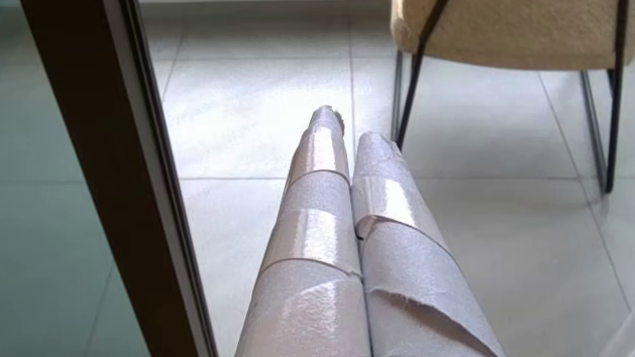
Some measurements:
Q1. whats closer to the camera pixel (282, 44) or pixel (25, 157)
A1. Pixel (25, 157)

Q2. In terms of depth, which comes first from the camera: pixel (184, 106) or pixel (96, 339)?
A2. Pixel (96, 339)

Q3. How far is pixel (453, 188) to pixel (183, 240)?
A3. 89.7 centimetres

Q4. checking depth order, pixel (183, 240) or pixel (453, 188) nearer the camera?
A4. Pixel (183, 240)

Q5. Tell me the distance from the viewpoint to pixel (161, 183).
A5. 75.0 centimetres

Q6. How far do you reckon pixel (96, 339) is from pixel (282, 44)?
A6. 127.6 centimetres

